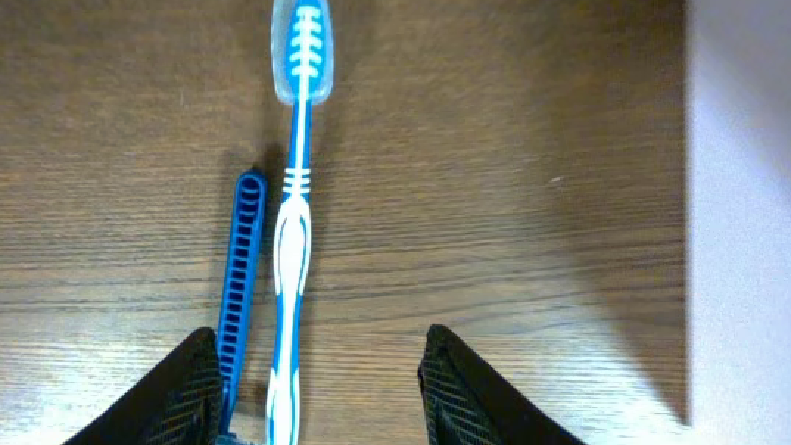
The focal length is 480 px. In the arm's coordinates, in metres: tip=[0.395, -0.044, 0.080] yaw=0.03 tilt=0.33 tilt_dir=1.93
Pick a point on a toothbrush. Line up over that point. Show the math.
Toothbrush: pixel (302, 36)
Spot straight below the gripper: (349, 238)
Error right in the image ≈ -0.015 m
Error up in the image ≈ 0.072 m
Image right, in the arm's axes = (cos(yaw), sin(yaw)) = (cos(0.03), sin(0.03)) = (1.000, 0.030)
Image up, in the arm's axes = (-sin(yaw), cos(yaw)) = (-0.030, 1.000)
Move = error right * image right + error up * image up = -0.015 * (1.000, 0.030) + 0.072 * (-0.030, 1.000) = (-0.017, 0.072) m
Goal = tip + move = (0.395, -0.044) + (-0.017, 0.072) = (0.378, 0.028) m
Distance to move = sqrt((-0.017)^2 + 0.072^2) = 0.074 m
Already lined up (within 0.02 m)? 0.074 >= 0.02, so no
